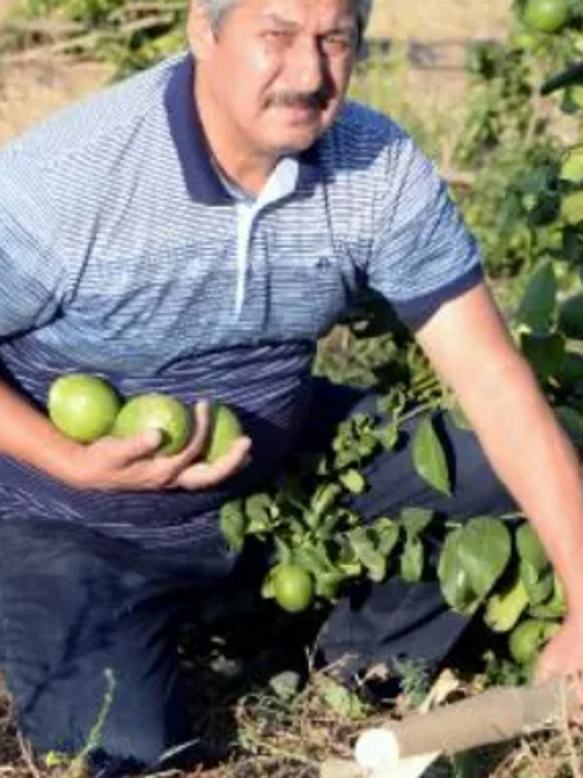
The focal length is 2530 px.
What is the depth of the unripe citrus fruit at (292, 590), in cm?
360.4
